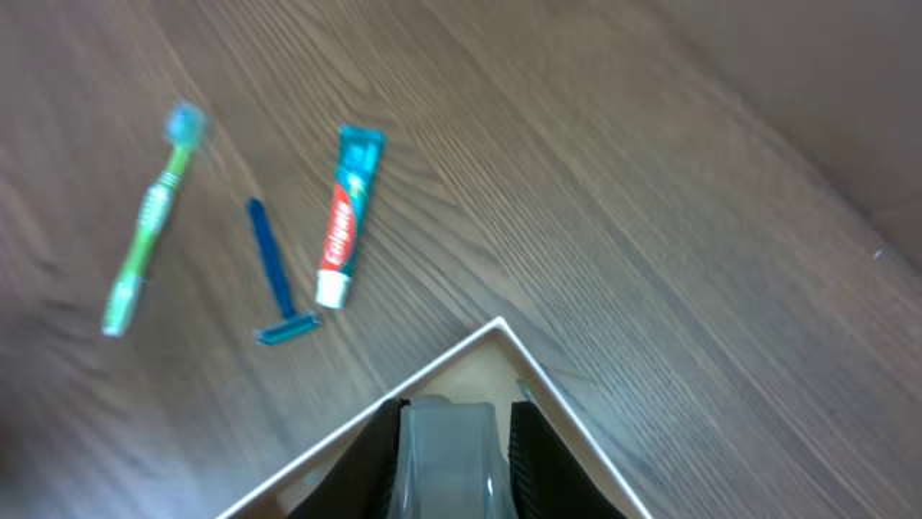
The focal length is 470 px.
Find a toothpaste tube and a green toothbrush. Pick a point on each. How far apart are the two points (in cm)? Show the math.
Toothpaste tube: pixel (363, 142), depth ≈ 37.3 cm
Green toothbrush: pixel (183, 130), depth ≈ 38.2 cm
Offset across the image ≈ 15.1 cm
Depth offset = 38.2 - 37.3 = 0.9 cm
Distance = sqrt(offset across the image^2 + depth offset^2) = sqrt(15.1^2 + 0.9^2) = 15.1 cm
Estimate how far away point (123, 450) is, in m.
0.324
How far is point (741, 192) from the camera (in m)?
0.366
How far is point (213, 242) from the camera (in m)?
0.362
